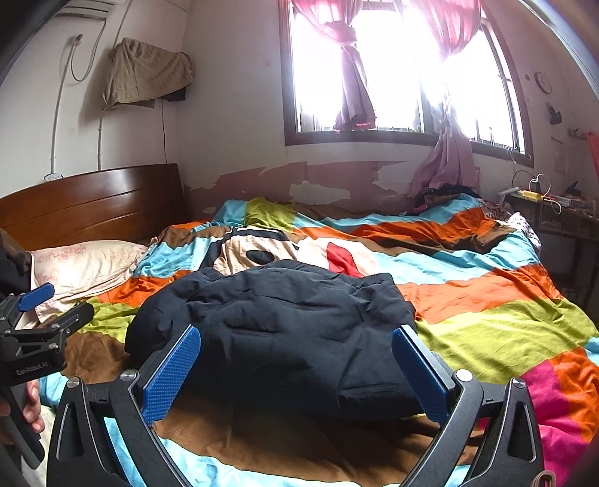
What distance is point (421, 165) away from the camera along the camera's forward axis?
1144 millimetres

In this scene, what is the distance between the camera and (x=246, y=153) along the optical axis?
1.41 metres

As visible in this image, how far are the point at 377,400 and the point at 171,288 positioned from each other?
1.402 ft

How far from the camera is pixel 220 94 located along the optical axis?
1.28 meters

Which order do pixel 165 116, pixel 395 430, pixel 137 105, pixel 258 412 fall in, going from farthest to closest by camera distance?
pixel 165 116 → pixel 137 105 → pixel 258 412 → pixel 395 430

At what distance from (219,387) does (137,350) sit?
193 millimetres

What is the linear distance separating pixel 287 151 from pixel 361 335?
1305mm

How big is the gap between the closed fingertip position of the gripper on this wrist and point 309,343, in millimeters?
174

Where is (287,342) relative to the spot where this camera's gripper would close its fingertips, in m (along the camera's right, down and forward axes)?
(-0.013, 0.070, 0.158)

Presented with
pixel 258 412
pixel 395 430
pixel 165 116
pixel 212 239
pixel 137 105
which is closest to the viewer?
pixel 395 430

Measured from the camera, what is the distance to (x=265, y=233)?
34.24 inches

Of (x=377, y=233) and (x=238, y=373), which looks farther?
(x=377, y=233)

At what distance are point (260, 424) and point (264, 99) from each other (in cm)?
162.8

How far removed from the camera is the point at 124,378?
61 millimetres

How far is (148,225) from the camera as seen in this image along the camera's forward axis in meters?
1.26

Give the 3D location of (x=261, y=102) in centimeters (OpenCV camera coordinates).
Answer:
(-23.2, -104.5, 125.2)

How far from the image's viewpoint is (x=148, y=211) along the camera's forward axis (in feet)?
4.09

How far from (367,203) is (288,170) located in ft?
1.76

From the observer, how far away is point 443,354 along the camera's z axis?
0.31 metres

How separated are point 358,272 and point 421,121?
3.802 ft

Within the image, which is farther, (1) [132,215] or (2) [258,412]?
(1) [132,215]

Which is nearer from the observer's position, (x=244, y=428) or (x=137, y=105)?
(x=244, y=428)

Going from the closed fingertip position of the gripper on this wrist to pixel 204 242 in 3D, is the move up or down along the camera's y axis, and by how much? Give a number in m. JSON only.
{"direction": "up", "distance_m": 0.106}

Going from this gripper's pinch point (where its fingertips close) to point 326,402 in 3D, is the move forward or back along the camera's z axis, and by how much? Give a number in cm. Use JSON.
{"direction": "forward", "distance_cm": 10.7}

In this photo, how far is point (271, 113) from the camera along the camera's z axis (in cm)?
126.8

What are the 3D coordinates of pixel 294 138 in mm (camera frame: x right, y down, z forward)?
(-13, -763, 1299)

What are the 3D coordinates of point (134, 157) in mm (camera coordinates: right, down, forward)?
(-1063, -678, 1124)
